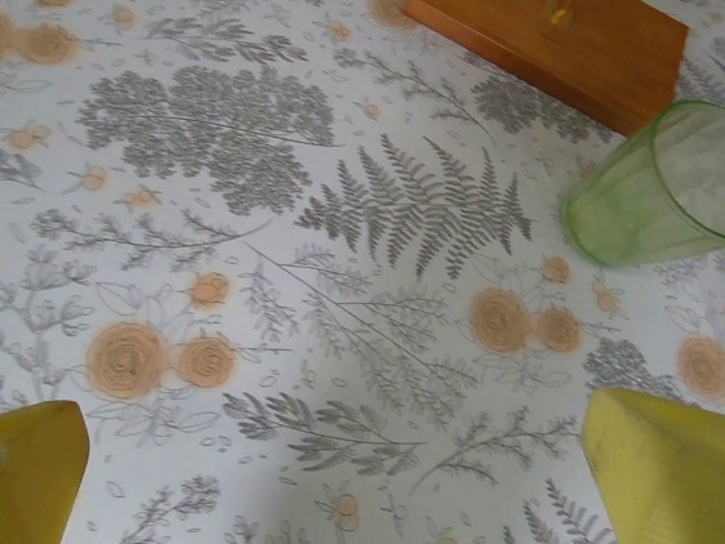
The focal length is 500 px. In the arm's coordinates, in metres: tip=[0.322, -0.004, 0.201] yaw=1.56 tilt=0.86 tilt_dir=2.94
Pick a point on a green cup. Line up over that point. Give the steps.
Green cup: pixel (662, 184)
Spot straight below the gripper: (259, 433)
Error right in the image ~ 0.193 m
Error up in the image ~ 0.114 m
Image right, in the arm's axes = (cos(yaw), sin(yaw)) = (cos(1.56), sin(1.56)) = (0.011, 1.000)
Image up, in the arm's axes = (-sin(yaw), cos(yaw)) = (-1.000, 0.011)
Move = error right * image right + error up * image up = 0.193 * (0.011, 1.000) + 0.114 * (-1.000, 0.011) = (-0.112, 0.194) m
Target = tip + move = (0.322, -0.004) + (-0.112, 0.194) = (0.210, 0.190) m
Distance to move = sqrt((-0.112)**2 + 0.194**2) = 0.224 m
Lined up already (within 0.02 m)? 0.224 >= 0.02, so no
